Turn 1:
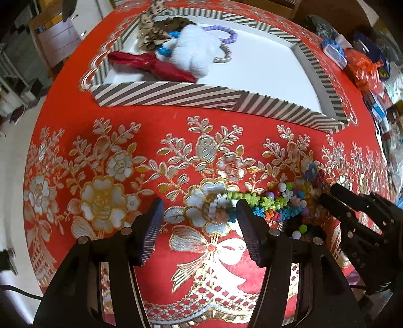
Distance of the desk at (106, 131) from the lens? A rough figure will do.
roughly 5 inches
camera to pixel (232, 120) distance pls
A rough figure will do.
roughly 6 inches
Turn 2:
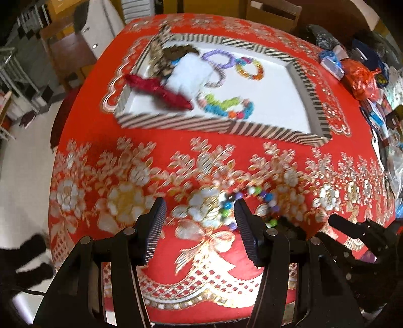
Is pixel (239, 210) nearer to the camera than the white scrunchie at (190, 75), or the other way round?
pixel (239, 210)
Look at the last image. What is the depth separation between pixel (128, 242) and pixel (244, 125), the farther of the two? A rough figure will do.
roughly 4 inches
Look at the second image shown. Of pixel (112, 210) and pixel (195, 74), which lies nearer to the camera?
pixel (112, 210)
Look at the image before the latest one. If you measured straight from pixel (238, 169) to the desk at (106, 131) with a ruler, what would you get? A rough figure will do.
roughly 5 inches
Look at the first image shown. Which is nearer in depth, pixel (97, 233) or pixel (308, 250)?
pixel (308, 250)
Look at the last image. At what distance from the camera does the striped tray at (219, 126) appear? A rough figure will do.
roughly 7 inches
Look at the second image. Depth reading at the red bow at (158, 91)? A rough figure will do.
roughly 8 inches
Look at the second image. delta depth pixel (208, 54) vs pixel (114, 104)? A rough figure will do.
roughly 2 inches
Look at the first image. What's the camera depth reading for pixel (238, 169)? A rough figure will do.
roughly 6 inches
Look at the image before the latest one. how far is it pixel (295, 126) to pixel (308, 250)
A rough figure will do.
roughly 6 inches
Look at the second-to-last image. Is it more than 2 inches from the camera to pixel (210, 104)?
yes
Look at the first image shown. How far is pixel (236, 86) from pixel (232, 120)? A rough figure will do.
roughly 2 inches
